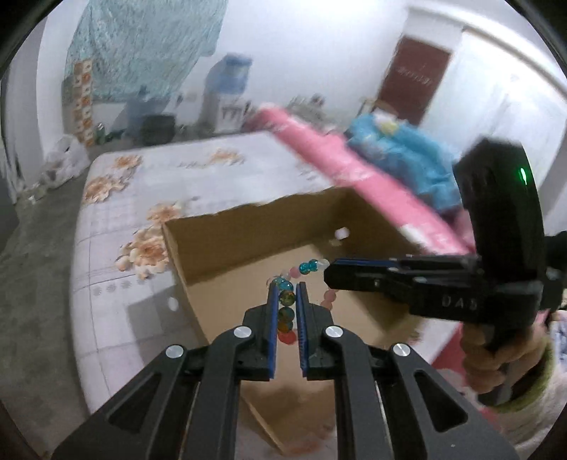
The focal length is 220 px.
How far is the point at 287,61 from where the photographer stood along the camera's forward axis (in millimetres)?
1619

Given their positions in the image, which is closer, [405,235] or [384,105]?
[405,235]

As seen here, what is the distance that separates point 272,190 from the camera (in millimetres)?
481

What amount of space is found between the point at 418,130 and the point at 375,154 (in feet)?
0.910

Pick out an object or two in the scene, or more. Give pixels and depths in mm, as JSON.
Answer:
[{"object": "pink roll", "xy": [340, 159], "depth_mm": 630}, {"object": "open cardboard box", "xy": [226, 244], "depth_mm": 260}, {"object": "white floral sheet", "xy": [149, 176], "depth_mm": 410}]

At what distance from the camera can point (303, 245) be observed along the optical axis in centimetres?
37.8

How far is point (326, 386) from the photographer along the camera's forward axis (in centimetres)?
22.6

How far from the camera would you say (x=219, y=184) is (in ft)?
1.470

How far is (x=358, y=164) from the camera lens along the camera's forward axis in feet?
2.163

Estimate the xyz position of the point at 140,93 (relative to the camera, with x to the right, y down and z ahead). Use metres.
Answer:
(-1.193, -1.208, 1.208)

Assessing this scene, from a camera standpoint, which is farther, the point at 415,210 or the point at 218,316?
the point at 415,210

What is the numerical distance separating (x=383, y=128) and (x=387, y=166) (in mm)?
228

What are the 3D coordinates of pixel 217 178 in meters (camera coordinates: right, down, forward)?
(-0.150, -0.135, 0.464)

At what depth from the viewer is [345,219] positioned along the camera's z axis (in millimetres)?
378

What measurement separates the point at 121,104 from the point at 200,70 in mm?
750

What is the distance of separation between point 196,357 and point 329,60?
267.4 centimetres

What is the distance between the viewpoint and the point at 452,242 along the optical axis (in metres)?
0.519
